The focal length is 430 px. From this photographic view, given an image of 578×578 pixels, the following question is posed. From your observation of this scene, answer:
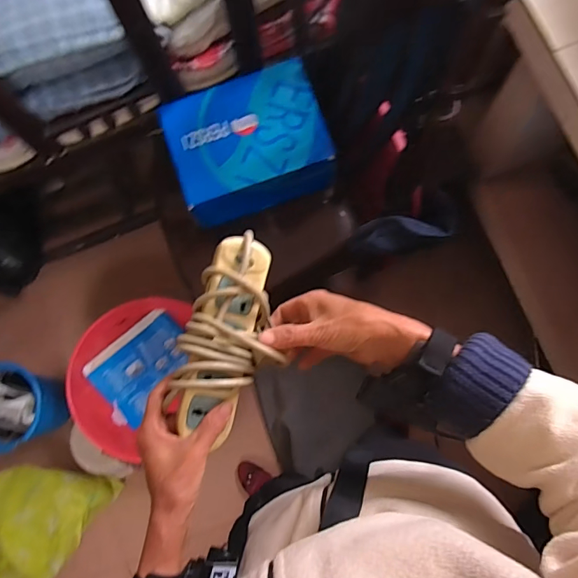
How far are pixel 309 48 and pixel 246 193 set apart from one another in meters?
0.327

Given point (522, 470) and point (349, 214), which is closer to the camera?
point (522, 470)

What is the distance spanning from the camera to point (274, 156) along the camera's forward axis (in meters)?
0.910

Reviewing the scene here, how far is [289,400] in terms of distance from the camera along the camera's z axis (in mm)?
1184

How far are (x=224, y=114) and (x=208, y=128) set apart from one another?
0.143ft

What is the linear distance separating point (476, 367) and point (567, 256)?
75.6 cm

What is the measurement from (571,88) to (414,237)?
32.1 centimetres

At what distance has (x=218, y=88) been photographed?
953mm

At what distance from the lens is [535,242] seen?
3.276 feet

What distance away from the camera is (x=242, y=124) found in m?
0.928

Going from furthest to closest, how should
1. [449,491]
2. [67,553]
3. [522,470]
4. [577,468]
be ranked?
[67,553]
[449,491]
[522,470]
[577,468]

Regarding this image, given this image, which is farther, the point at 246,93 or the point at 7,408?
the point at 7,408

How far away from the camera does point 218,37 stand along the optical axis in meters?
0.910

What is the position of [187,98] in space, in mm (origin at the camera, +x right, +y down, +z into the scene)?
(-214, -387, 950)

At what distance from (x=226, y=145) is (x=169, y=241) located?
26.5 centimetres

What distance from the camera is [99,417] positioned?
115.4cm

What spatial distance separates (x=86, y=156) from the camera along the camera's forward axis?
1413mm

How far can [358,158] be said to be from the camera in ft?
3.118

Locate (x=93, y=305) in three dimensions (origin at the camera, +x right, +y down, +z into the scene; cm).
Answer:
(-60.6, 5.8, 132.0)

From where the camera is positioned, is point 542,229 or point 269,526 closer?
point 269,526

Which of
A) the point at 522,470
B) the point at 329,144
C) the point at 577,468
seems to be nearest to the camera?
the point at 577,468

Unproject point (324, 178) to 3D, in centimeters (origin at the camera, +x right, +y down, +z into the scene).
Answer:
(7.0, -22.3, 94.4)

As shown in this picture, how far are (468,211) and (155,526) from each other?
1.160 meters
